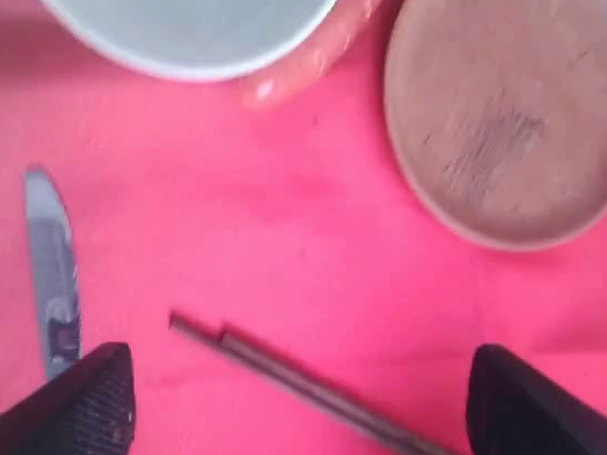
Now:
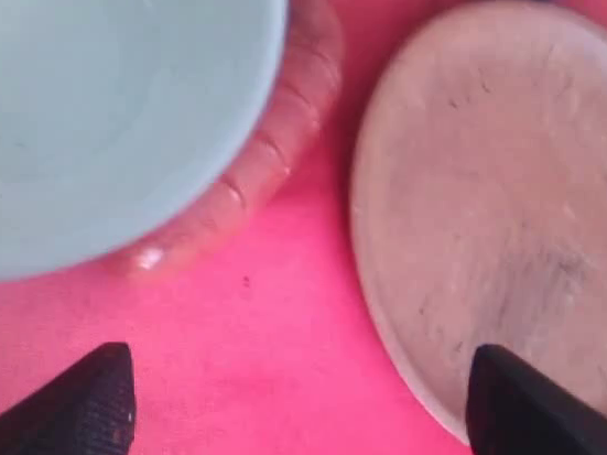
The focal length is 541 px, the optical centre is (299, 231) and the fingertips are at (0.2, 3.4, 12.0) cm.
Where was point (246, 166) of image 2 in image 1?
[326, 32]
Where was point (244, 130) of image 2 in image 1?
[326, 8]
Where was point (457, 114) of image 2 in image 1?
[466, 11]
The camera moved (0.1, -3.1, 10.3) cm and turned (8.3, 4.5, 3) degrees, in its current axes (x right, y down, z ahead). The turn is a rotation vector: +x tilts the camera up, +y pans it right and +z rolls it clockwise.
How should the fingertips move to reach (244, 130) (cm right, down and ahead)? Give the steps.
In image 1: (326, 8)
Lens distortion: small, but the shift is too small to rely on once the turn is undone
Depth by eye ≈ 11.2 cm
Right of the camera = (x − centre x) × depth / focal length = (244 − 299) × 11.2 / 541 = -1.1 cm
Down from the camera = (y − centre y) × depth / focal length = (130 − 231) × 11.2 / 541 = -2.1 cm
From the fingertips = (right, down, depth) − fingertips = (-1.1, -2.1, 11.2) − (0.2, 3.4, 12.0) = (-1.3, -5.5, -0.8) cm
Between the fingers? no
